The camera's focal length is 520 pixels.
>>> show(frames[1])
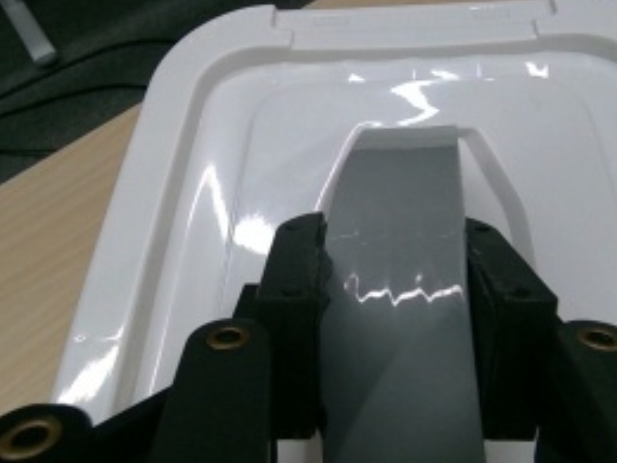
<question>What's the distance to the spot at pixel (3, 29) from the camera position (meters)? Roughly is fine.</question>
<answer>about 1.7 m</answer>
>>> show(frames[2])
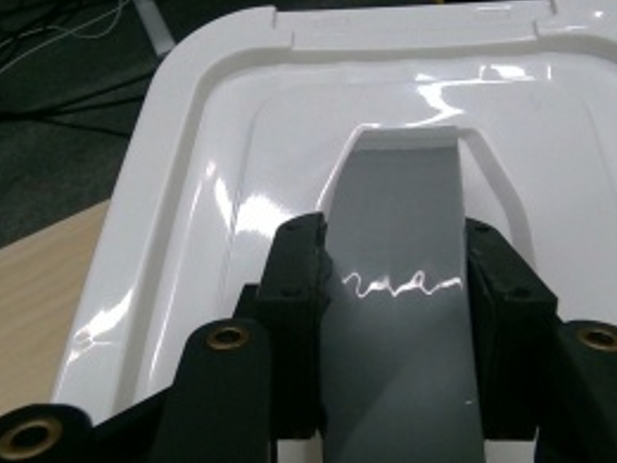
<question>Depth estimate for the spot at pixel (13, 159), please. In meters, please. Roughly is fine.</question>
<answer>about 1.5 m</answer>
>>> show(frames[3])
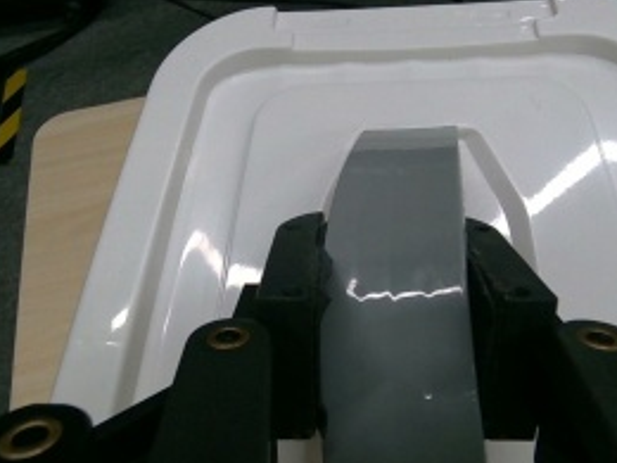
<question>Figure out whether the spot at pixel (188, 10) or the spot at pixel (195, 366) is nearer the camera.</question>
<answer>the spot at pixel (195, 366)</answer>
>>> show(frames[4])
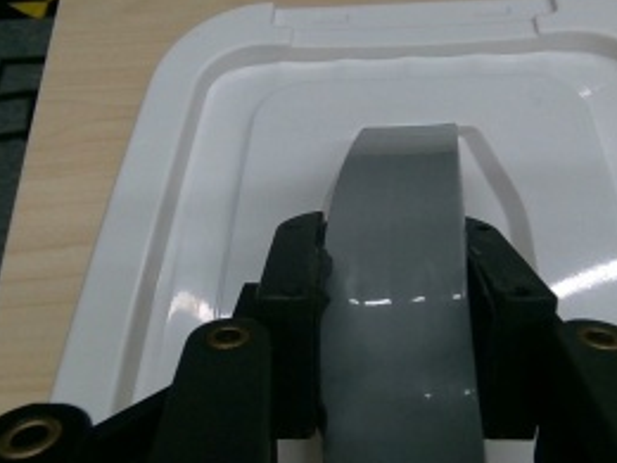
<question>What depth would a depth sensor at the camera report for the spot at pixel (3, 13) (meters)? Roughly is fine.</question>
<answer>about 1.1 m</answer>
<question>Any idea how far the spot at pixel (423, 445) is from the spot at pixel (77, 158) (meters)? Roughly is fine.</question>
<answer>about 0.2 m</answer>
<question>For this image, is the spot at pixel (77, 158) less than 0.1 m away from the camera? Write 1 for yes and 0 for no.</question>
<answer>0</answer>
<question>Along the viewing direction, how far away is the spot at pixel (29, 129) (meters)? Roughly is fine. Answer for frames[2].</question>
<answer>about 1.6 m</answer>
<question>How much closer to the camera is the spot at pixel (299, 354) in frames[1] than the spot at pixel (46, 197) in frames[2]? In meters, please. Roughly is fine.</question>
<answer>1.3 m</answer>
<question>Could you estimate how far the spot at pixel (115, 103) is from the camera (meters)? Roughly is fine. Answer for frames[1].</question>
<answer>about 1.5 m</answer>
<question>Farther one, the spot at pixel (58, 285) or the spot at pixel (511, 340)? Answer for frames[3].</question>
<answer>the spot at pixel (58, 285)</answer>
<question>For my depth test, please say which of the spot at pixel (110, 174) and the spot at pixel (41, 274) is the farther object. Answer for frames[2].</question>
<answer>the spot at pixel (110, 174)</answer>
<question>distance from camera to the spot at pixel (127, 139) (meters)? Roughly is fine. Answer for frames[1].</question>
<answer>about 0.4 m</answer>
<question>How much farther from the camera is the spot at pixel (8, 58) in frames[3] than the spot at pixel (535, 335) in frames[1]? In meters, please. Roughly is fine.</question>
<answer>1.4 m</answer>
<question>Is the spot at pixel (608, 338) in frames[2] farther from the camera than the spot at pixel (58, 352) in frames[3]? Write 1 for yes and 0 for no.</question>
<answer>0</answer>
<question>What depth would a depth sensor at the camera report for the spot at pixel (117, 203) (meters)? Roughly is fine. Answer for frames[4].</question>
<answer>about 0.2 m</answer>
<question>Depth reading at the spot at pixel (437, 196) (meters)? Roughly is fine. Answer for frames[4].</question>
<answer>about 0.1 m</answer>
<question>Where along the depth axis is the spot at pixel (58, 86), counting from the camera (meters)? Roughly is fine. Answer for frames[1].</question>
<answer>about 1.5 m</answer>
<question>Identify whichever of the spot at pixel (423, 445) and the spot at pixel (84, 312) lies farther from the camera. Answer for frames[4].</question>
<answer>the spot at pixel (84, 312)</answer>
